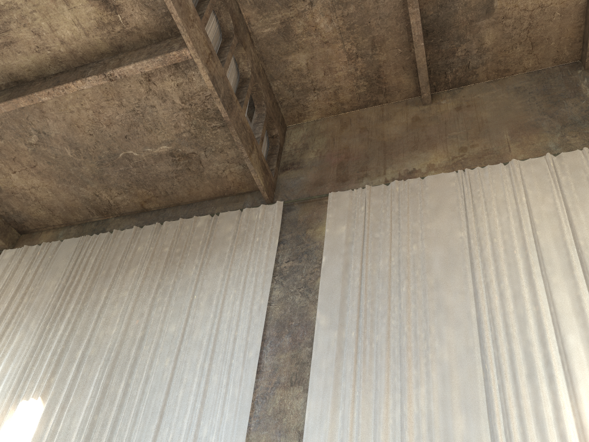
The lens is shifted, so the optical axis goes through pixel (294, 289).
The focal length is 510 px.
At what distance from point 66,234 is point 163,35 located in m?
6.17

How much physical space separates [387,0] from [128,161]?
20.5 feet

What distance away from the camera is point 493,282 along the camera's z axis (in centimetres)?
781

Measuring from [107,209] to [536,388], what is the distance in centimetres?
1013

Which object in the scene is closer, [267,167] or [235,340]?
[235,340]

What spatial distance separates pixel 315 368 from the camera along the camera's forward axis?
25.9ft

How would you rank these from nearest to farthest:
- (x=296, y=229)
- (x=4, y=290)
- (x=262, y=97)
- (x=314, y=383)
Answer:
(x=314, y=383), (x=296, y=229), (x=262, y=97), (x=4, y=290)

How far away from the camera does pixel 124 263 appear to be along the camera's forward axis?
11.0 metres

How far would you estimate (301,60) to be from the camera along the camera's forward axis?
1105cm

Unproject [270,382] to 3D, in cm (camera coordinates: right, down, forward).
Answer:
(-39, 151, 821)

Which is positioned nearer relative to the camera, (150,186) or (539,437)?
(539,437)

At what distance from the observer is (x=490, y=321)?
7444 mm

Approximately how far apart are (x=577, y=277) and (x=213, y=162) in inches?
285

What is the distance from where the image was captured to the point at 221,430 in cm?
781

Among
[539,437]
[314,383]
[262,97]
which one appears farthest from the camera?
[262,97]

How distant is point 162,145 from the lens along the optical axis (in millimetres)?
10545

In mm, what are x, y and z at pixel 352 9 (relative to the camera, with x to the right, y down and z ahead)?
(1165, -5582, 10086)

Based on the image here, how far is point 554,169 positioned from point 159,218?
8308mm

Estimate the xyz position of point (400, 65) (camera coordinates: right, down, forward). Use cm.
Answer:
(228, -483, 1092)

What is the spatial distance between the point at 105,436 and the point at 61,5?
23.6 ft

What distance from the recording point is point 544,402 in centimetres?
649

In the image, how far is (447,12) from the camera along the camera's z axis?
9.94 m

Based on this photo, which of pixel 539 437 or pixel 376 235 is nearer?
pixel 539 437
